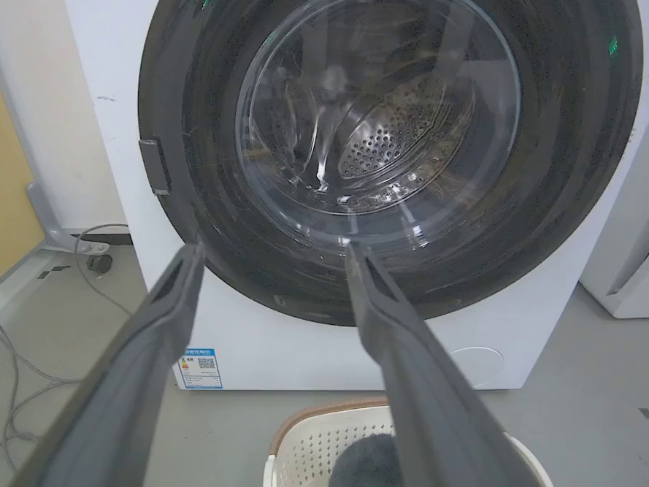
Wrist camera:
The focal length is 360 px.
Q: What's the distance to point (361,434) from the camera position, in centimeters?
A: The camera is 50.2 cm from point (361,434).
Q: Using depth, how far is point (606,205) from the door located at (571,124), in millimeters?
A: I get 150 mm.
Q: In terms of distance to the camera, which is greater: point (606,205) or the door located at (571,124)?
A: It would be point (606,205).
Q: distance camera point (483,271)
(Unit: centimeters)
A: Point (483,271) sits about 45.1 cm away.
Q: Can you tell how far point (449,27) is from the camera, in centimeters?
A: Close to 36.2 cm.
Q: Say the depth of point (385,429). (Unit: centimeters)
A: Approximately 50.1 cm.
